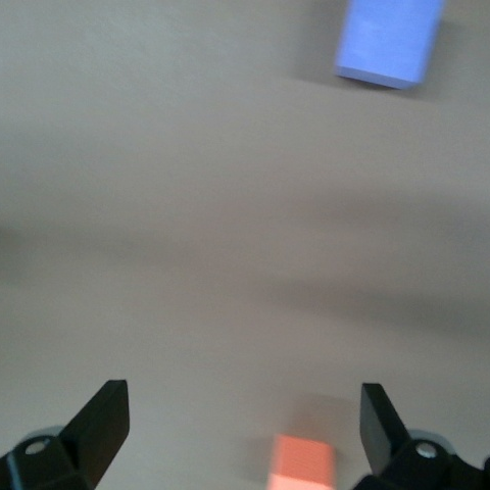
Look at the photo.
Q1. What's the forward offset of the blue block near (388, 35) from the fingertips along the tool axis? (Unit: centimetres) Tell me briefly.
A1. About 13.4 centimeters, forward only.

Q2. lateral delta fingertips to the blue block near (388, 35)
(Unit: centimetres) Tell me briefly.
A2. About 9.2 centimeters right.

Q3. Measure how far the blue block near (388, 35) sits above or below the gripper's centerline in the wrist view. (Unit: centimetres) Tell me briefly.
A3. 19.4 centimeters up in the tool frame.

